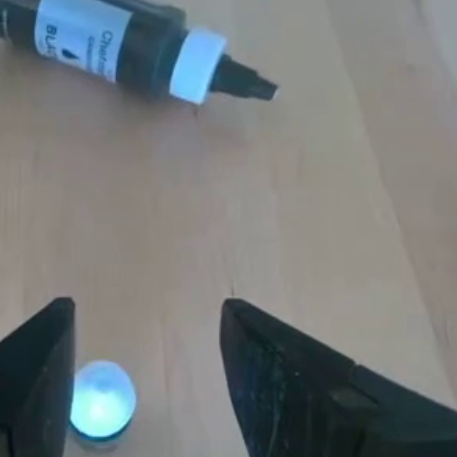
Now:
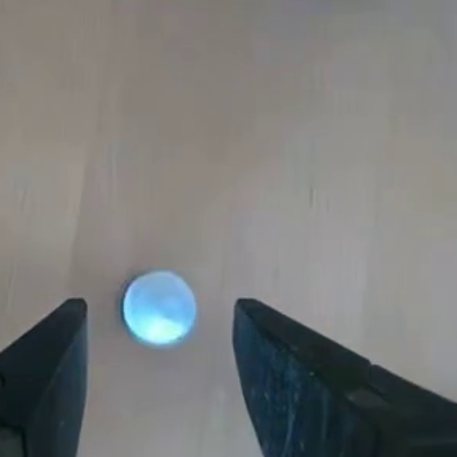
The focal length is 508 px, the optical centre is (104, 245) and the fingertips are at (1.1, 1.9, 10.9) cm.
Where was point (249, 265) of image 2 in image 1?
[183, 364]
